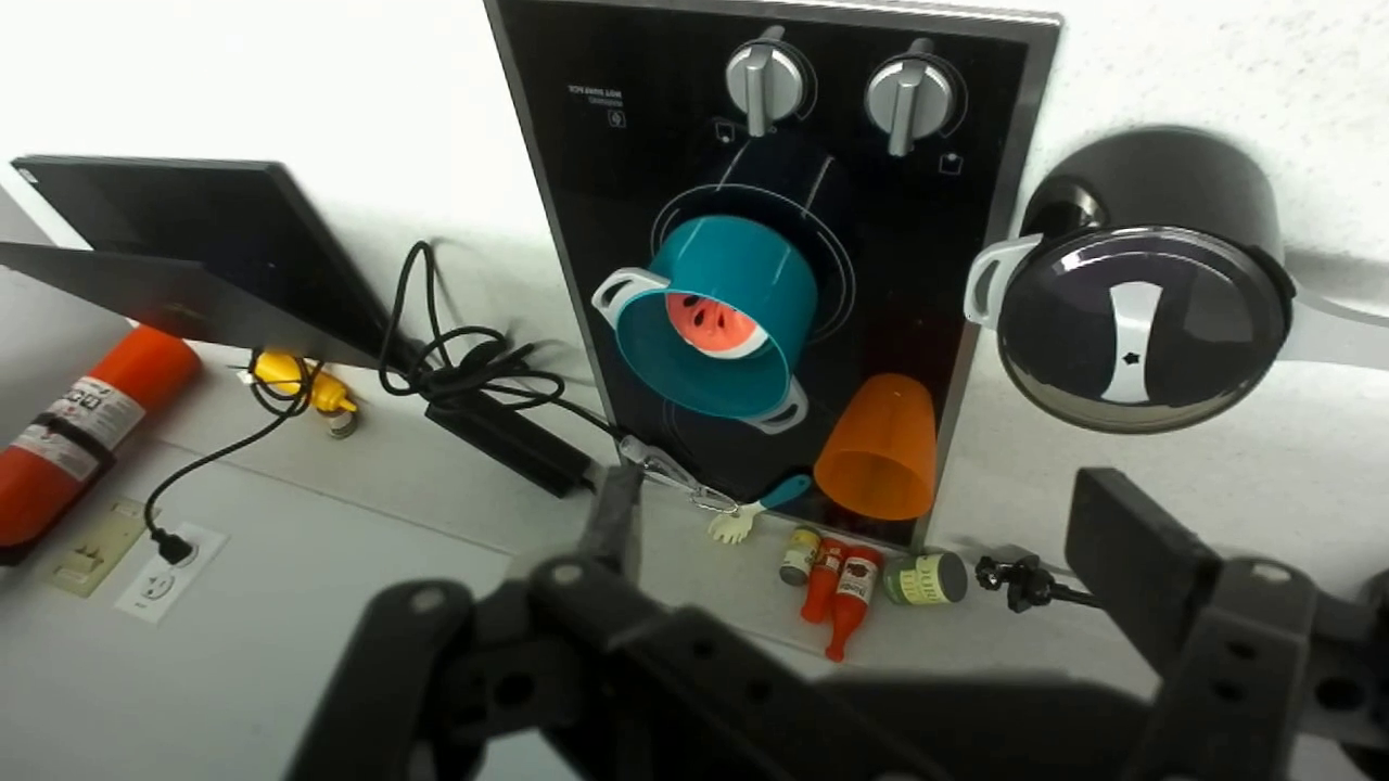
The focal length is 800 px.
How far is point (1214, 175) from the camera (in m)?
0.34
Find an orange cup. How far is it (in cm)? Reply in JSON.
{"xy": [884, 444], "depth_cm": 50.3}
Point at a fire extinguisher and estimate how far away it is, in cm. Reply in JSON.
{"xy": [97, 411], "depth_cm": 92.7}
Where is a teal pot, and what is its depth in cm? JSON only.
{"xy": [748, 271], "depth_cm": 46.1}
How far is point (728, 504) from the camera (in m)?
0.79
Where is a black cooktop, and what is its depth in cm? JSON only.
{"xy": [608, 183], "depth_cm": 52.2}
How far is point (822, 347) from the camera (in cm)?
56.8
